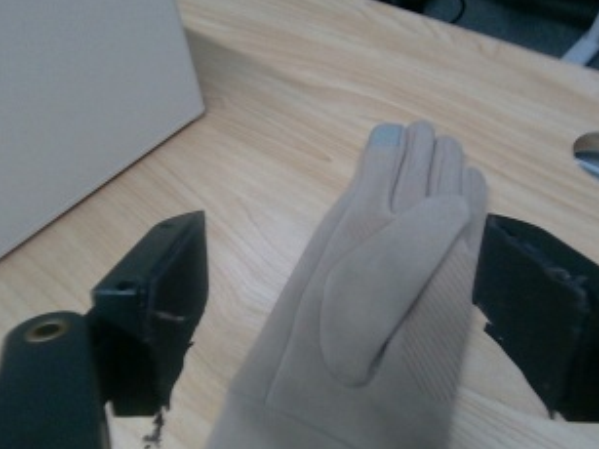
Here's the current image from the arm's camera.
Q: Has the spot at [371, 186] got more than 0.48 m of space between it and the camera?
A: No.
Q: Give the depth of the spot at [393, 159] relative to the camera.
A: 0.256 m.
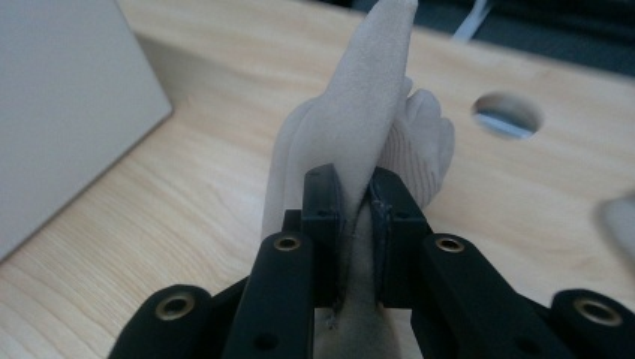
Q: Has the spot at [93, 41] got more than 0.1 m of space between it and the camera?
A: Yes.
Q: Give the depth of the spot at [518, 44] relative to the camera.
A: 1.369 m.
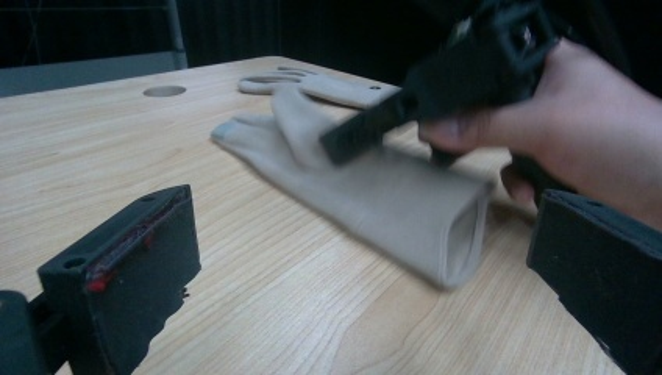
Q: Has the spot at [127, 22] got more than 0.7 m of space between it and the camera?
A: Yes.
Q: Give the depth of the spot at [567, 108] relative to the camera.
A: 0.154 m.
